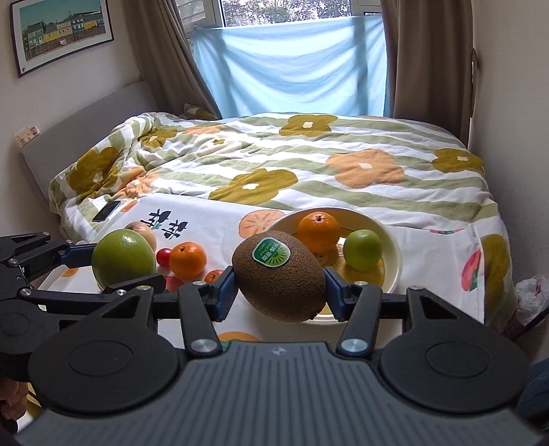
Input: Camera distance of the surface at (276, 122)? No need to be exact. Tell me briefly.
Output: Depth: 131 cm.
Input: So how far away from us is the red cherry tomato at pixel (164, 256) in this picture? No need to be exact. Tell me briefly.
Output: 38 cm.
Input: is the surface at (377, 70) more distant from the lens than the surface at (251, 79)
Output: No
